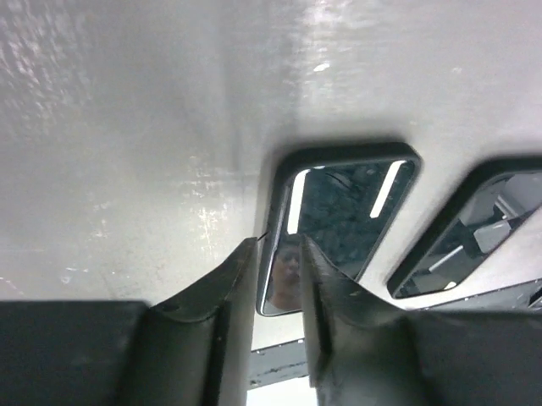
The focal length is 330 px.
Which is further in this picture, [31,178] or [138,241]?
[138,241]

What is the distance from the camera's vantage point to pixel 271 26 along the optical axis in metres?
0.109

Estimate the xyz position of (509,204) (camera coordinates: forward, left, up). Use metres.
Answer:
(0.216, -0.154, 0.000)

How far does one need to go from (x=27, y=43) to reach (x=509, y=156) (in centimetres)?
23.6

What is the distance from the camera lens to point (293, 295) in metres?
0.231

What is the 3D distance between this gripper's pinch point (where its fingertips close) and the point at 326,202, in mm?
35

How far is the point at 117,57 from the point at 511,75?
16.6 centimetres

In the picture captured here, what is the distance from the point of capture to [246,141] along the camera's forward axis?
0.140 m

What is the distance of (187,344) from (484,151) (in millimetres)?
199

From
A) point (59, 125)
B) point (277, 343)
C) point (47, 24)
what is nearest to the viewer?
point (47, 24)

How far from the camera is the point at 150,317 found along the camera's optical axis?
4.0 cm

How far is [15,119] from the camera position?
0.109m

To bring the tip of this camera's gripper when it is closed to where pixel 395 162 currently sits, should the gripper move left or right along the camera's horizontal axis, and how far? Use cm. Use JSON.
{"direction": "right", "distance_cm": 5.6}

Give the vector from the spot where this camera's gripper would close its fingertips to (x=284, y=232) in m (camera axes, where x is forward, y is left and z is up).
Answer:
(0.025, -0.004, 0.004)

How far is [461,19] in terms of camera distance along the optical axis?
0.124 m

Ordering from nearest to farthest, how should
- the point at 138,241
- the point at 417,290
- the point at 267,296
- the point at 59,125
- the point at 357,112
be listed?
1. the point at 59,125
2. the point at 357,112
3. the point at 138,241
4. the point at 267,296
5. the point at 417,290

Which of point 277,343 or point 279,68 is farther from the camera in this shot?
point 277,343

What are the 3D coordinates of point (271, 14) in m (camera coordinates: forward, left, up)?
(0.106, 0.001, 0.061)

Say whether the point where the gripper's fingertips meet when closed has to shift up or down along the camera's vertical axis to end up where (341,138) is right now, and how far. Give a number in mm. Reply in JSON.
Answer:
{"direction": "up", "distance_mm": 49}

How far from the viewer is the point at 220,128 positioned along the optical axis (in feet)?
0.434

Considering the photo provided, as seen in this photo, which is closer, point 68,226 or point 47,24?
point 47,24

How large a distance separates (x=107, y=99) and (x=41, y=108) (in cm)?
2.1

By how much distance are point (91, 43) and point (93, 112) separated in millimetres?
24

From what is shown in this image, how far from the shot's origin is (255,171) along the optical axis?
0.504 ft

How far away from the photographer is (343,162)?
14.8 centimetres

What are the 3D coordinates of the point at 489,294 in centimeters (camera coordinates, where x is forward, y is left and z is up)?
(39.1, -25.7, -10.9)
